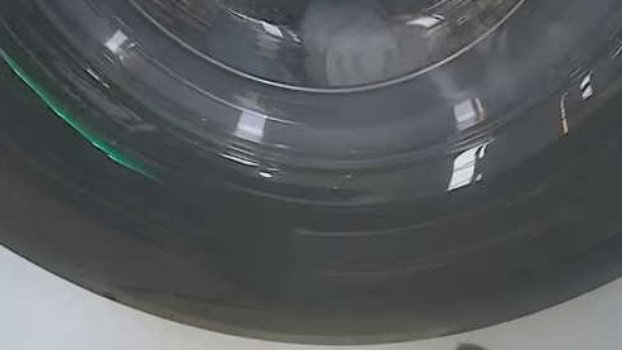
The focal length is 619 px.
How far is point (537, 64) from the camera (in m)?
0.297
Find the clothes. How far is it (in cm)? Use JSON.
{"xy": [346, 42], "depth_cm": 30.7}
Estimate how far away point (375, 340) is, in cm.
34.5
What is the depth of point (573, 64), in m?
0.289
